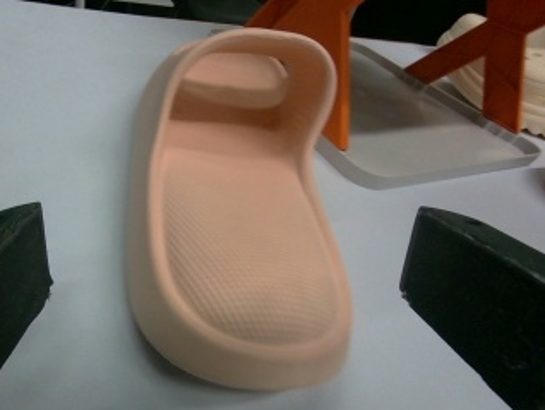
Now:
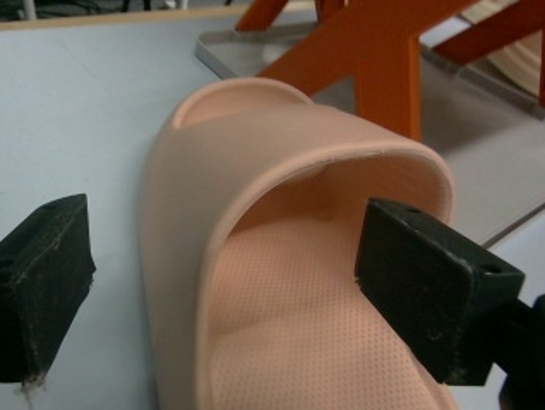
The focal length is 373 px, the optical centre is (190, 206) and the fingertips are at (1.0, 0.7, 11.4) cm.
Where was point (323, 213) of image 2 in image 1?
[270, 127]
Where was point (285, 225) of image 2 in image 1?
[237, 128]
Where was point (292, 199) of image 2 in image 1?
[248, 115]
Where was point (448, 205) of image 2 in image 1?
[327, 95]
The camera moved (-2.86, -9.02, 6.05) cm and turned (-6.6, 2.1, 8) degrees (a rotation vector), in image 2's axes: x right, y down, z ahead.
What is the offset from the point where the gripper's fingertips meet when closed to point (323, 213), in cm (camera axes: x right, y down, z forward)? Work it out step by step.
In image 1: (270, 127)
Lens distortion: small
Corrected for the turn = (270, 127) rotated by (6.6, -2.1, -8) degrees = (243, 72)
Shift in y = 72 − 213 = -141 px
Pixels from centre = 72 − 206 = -134 px
Depth = (focal length × move down − pixels from centre × move ahead) ÷ shift = (373 × (-9.02) − (-134) × 6.05) ÷ (-141) = (-3364.46 − (-810.7)) ÷ (-141) = -2553.76 ÷ (-141) = 18.1 cm
Right of the camera = (x − centre x) × depth ÷ focal length = (323 − 190) × 18.1 ÷ 373 = 6.5 cm
Down from the camera = (y − centre y) × depth ÷ focal length = (213 − 206) × 18.1 ÷ 373 = 0.3 cm
Offset = (right, down, depth) − fingertips = (6.5, 0.3, 18.1) − (1.0, 0.7, 11.4) = (5.5, -0.4, 6.7) cm
Would closing now pinch that exact spot? no
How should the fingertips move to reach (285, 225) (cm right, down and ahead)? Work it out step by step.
In image 1: (237, 128)
Lens distortion: small
Corrected for the turn = (237, 128) rotated by (6.6, -2.1, -8) degrees = (210, 77)
Shift in y = 77 − 225 = -148 px
Pixels from centre = 77 − 206 = -129 px
Depth = (focal length × move down − pixels from centre × move ahead) ÷ shift = (373 × (-9.02) − (-129) × 6.05) ÷ (-148) = (-3364.46 − (-780.45)) ÷ (-148) = -2584.01 ÷ (-148) = 17.5 cm
Right of the camera = (x − centre x) × depth ÷ focal length = (285 − 190) × 17.5 ÷ 373 = 4.5 cm
Down from the camera = (y − centre y) × depth ÷ focal length = (225 − 206) × 17.5 ÷ 373 = 0.9 cm
Offset = (right, down, depth) − fingertips = (4.5, 0.9, 17.5) − (1.0, 0.7, 11.4) = (3.5, 0.2, 6.1) cm
Would closing now pinch that exact spot? no
